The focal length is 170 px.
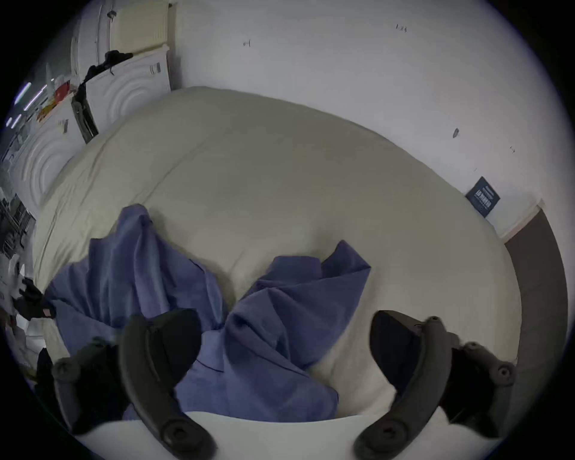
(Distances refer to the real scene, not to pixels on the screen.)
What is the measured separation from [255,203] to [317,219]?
95mm

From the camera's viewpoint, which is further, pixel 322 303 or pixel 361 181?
pixel 361 181

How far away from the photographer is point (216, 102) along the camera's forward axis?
515mm

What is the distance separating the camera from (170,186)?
0.800 ft

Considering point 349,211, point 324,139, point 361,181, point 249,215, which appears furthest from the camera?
point 324,139

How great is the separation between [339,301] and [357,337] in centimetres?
5.3

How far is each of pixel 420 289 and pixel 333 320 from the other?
0.522 feet

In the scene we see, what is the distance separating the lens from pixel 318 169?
315 mm

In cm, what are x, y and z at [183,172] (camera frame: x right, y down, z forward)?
(-19.2, -10.7, 26.5)

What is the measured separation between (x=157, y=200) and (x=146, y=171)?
0.363ft

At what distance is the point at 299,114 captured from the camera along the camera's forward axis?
19.54 inches

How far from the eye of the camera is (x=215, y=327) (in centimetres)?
15.1

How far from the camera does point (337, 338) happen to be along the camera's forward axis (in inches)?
6.32

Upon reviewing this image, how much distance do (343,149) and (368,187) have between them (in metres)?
0.142

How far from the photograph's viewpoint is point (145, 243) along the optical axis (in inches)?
6.76

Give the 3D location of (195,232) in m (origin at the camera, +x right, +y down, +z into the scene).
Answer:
(-0.124, 0.003, 0.208)

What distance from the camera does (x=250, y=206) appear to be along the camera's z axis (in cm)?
24.3

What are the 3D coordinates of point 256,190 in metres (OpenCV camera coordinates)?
(-0.049, -0.063, 0.261)

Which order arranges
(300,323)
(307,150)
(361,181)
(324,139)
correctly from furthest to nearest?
1. (324,139)
2. (307,150)
3. (361,181)
4. (300,323)

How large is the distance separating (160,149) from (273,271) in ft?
1.264

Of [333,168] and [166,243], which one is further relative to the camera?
[333,168]

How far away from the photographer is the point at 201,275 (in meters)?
0.176

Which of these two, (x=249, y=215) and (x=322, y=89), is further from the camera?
(x=322, y=89)
